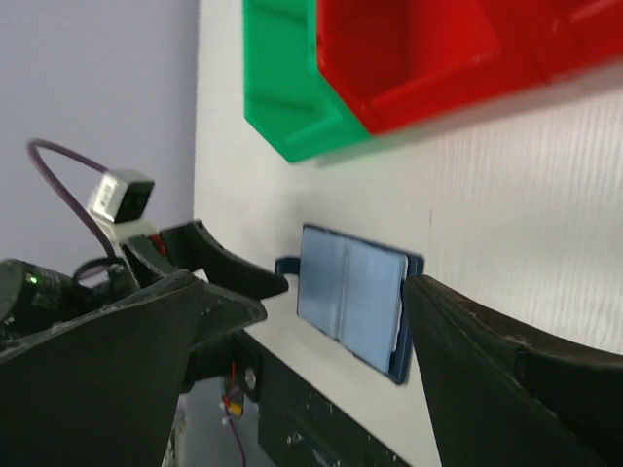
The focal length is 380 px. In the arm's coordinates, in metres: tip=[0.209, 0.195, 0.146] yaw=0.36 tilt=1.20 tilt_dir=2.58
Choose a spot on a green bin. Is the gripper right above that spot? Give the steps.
Green bin: at (293, 107)
Where the gripper would land: (506, 259)
Offset right in the image ≈ -0.198 m
Offset up in the image ≈ 0.131 m
Image right, in the arm's axes = (cos(yaw), sin(yaw)) = (cos(0.36), sin(0.36)) = (0.936, 0.352)
Image up, in the arm's axes = (-sin(yaw), cos(yaw)) = (-0.352, 0.936)
Move = offset right × image right + offset up × image up = -0.198 × (0.936, 0.352) + 0.131 × (-0.352, 0.936) = (-0.231, 0.053) m
Target = tip + move = (0.209, 0.195) + (-0.231, 0.053) = (-0.022, 0.248) m
Distance to move = √((-0.231)² + 0.053²) = 0.237 m
Lined up (within 0.02 m)? 0.237 ≥ 0.02, so no
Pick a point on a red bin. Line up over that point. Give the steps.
Red bin: at (405, 62)
Where the gripper would land: (506, 259)
Offset right in the image ≈ -0.076 m
Offset up in the image ≈ 0.140 m
Image right, in the arm's axes = (cos(yaw), sin(yaw)) = (cos(0.36), sin(0.36)) = (0.936, 0.352)
Image up, in the arm's axes = (-sin(yaw), cos(yaw)) = (-0.352, 0.936)
Move = offset right × image right + offset up × image up = -0.076 × (0.936, 0.352) + 0.140 × (-0.352, 0.936) = (-0.120, 0.104) m
Target = tip + move = (0.209, 0.195) + (-0.120, 0.104) = (0.089, 0.299) m
Distance to move = √((-0.120)² + 0.104²) = 0.159 m
Lined up already (within 0.02 m)? 0.159 ≥ 0.02, so no
